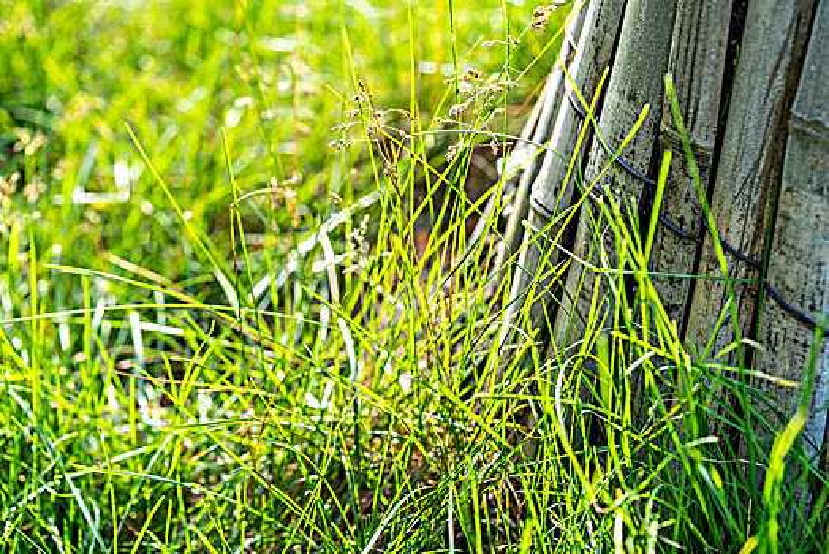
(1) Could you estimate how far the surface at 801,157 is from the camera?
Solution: about 77.6 cm
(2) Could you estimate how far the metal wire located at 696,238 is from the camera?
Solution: about 84.2 cm
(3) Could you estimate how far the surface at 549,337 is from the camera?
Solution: about 100.0 cm
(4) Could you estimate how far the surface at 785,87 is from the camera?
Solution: about 77.2 cm
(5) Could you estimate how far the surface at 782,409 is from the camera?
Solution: about 84.5 cm
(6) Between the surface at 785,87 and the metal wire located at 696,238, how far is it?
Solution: about 12.6 cm
